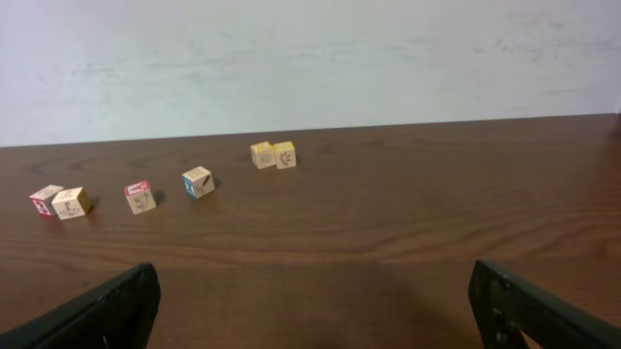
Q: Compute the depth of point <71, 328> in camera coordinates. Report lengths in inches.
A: 2.5 inches
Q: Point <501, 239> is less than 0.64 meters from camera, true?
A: yes
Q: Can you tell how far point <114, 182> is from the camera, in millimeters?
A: 488 millimeters
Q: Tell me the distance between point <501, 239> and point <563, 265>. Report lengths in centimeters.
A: 5.4 centimeters
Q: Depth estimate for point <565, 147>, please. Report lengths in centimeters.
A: 47.7 centimeters
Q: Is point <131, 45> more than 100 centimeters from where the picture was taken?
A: no
